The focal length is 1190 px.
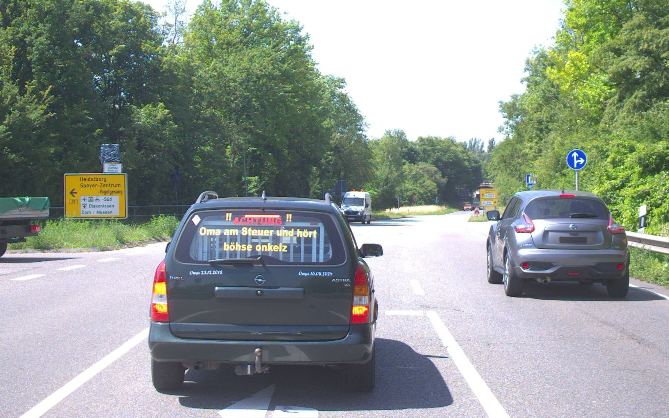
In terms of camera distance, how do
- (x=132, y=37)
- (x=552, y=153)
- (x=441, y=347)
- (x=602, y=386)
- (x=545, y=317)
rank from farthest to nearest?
(x=132, y=37)
(x=552, y=153)
(x=545, y=317)
(x=441, y=347)
(x=602, y=386)

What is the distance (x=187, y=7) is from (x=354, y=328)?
6936cm

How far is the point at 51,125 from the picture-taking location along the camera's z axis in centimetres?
5567

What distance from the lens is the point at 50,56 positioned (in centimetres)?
5740

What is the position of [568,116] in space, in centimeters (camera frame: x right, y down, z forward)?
(1254, -467, 6327)

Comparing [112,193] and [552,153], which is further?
[552,153]

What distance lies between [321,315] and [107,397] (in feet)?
6.03

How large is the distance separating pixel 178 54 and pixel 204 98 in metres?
8.84

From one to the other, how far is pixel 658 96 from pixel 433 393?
33.7 metres

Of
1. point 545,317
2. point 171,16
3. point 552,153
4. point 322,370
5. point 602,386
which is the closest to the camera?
point 322,370

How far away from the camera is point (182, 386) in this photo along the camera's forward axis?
8514 mm

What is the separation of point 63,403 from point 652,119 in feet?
105

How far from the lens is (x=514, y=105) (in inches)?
2858

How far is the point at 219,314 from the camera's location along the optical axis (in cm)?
803

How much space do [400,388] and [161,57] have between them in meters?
62.0

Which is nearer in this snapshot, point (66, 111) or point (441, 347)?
point (441, 347)

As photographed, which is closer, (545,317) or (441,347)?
(441,347)

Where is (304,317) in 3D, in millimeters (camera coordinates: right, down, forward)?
(-189, 748, 7995)

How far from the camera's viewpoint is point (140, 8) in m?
69.2

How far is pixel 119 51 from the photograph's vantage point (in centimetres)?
6303

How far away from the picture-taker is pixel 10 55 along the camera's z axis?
57196 millimetres

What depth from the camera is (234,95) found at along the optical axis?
77.5 m

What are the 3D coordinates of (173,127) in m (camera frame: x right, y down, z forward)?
(-8.80, -4.25, 66.32)
